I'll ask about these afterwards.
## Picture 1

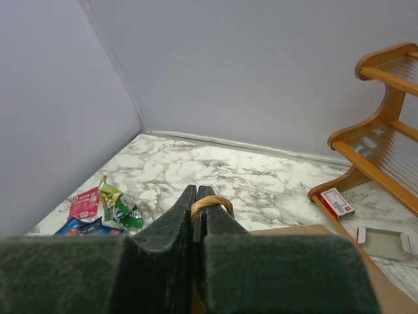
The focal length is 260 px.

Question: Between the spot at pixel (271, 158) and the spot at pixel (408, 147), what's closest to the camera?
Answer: the spot at pixel (408, 147)

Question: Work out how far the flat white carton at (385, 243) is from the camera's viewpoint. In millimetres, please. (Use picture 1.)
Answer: approximately 466 millimetres

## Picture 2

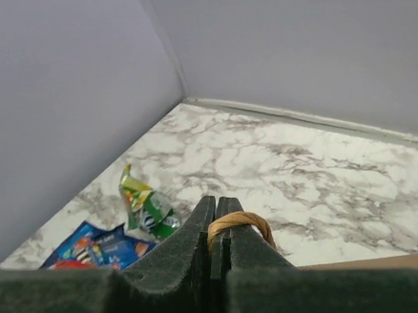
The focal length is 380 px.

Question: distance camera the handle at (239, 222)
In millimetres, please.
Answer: approximately 111 millimetres

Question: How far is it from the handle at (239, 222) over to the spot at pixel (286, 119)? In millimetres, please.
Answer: approximately 724 millimetres

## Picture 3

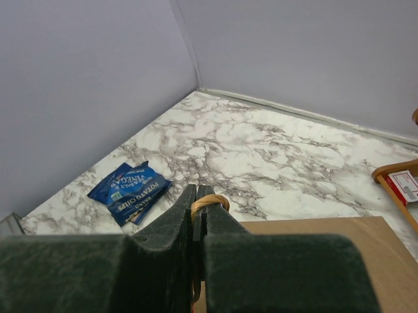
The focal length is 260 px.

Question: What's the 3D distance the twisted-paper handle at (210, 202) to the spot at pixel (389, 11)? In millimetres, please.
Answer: approximately 568 millimetres

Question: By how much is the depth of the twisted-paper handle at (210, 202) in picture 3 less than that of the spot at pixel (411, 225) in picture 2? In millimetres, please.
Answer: 412 millimetres

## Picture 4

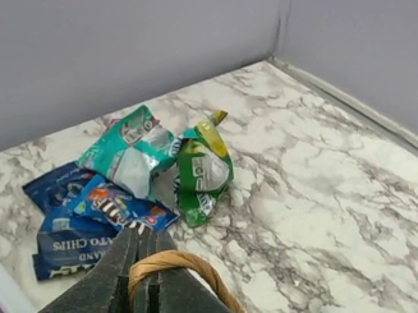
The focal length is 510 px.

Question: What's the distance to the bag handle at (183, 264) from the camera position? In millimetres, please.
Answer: approximately 110 millimetres

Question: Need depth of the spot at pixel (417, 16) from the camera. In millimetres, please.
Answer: approximately 746 millimetres

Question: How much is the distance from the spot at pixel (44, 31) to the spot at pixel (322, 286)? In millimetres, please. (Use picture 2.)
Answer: approximately 841 millimetres

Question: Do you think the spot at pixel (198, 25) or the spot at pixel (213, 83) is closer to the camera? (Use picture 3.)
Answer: the spot at pixel (198, 25)

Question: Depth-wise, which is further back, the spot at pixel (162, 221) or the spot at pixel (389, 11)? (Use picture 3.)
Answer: the spot at pixel (389, 11)

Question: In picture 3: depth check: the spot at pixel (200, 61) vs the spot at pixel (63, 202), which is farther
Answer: the spot at pixel (200, 61)

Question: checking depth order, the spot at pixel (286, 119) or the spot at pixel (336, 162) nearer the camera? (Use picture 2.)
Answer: the spot at pixel (336, 162)

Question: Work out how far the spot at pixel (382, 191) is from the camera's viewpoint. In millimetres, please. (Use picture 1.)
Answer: approximately 563 millimetres

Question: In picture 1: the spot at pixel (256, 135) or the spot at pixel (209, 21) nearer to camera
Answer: the spot at pixel (209, 21)

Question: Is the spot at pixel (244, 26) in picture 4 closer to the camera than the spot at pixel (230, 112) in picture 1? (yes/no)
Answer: no

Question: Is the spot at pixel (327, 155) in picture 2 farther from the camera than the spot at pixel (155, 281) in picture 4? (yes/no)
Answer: yes

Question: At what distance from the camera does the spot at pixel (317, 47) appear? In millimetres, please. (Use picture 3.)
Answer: approximately 605 millimetres

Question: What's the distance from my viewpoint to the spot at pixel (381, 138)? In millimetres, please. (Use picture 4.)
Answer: approximately 813 millimetres

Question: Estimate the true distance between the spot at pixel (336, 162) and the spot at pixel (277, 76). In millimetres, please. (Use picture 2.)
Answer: approximately 234 millimetres

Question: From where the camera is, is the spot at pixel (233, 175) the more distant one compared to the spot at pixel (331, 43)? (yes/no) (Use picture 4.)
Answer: no

